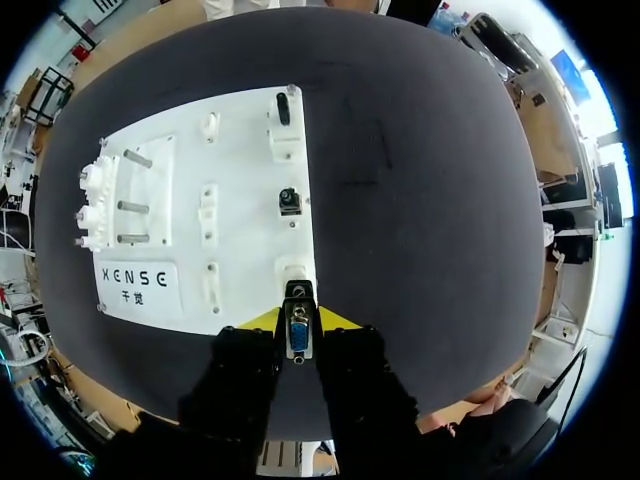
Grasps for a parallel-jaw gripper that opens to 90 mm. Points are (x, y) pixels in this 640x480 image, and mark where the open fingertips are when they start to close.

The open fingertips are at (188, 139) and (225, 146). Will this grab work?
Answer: No

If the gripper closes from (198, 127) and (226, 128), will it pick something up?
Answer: Yes

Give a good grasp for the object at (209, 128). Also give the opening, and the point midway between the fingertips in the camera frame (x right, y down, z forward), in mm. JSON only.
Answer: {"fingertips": [[197, 127], [227, 128]], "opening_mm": 36, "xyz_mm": [-97, -107, 180]}

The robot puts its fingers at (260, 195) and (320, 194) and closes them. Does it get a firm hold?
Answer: Yes

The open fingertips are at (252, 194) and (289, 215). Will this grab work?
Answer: No

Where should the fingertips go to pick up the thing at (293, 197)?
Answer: [[269, 205], [313, 204]]

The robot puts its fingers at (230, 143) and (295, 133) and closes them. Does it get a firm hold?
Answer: No

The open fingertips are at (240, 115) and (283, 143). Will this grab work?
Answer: No

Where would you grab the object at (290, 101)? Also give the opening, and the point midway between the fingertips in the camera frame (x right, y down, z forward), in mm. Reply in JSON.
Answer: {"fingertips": [[259, 119], [310, 116]], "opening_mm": 45, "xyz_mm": [-20, -100, 162]}

